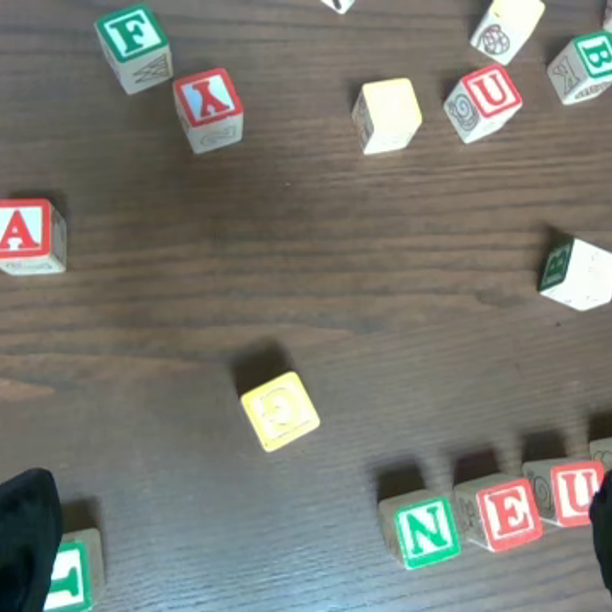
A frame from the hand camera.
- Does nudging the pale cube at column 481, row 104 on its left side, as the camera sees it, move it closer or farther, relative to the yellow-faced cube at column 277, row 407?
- farther
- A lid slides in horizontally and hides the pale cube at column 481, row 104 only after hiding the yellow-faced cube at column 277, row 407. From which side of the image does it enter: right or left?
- left
